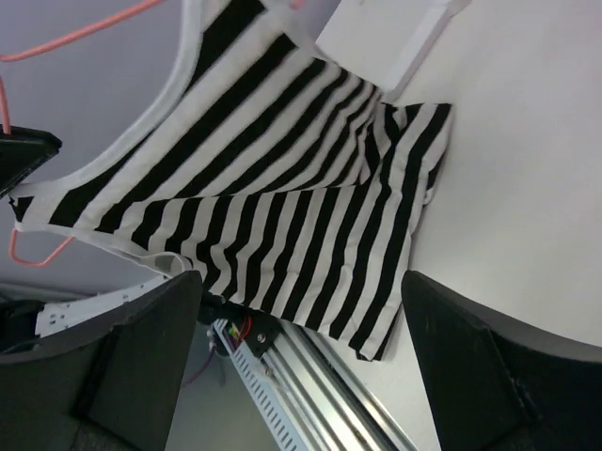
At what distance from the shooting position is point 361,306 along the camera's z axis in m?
0.51

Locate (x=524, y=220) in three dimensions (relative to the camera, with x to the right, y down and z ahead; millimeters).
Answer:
(246, -10, 408)

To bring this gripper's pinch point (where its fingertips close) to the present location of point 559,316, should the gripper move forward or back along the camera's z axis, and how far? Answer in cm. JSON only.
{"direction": "forward", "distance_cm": 21.3}

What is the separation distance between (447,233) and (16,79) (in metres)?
0.68

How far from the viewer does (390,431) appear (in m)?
0.44

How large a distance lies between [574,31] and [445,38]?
16.7 centimetres

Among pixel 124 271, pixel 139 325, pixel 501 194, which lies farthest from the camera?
pixel 124 271

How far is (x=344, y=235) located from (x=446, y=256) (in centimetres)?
15.4

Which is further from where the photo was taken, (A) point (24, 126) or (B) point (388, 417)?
(A) point (24, 126)

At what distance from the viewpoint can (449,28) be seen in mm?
551

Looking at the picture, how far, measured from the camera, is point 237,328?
65.3 cm

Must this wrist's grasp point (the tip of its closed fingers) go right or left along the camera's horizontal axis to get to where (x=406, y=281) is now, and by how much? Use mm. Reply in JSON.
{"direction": "right", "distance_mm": 42}

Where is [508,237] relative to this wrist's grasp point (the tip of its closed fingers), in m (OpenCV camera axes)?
(0.232, -0.011, 0.265)

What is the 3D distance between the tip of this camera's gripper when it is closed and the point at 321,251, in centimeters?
41.5

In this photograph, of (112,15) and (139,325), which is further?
(112,15)

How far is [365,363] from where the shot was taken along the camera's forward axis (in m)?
0.48

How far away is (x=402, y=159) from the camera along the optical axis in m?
0.53

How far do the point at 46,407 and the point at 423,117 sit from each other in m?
0.55

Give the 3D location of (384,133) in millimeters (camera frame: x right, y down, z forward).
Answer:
(120, -145, 556)

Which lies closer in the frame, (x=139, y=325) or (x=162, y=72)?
(x=139, y=325)

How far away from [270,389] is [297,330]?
10.2 cm

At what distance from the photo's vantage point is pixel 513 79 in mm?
464

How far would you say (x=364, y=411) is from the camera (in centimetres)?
46.6

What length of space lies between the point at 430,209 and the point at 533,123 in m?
0.15

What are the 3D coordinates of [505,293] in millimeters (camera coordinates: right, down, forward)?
(220, 70, 400)

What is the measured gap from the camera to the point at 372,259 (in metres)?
0.52

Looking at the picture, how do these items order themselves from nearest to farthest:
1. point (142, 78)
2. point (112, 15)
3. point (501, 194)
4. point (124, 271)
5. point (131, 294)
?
point (501, 194)
point (131, 294)
point (112, 15)
point (142, 78)
point (124, 271)
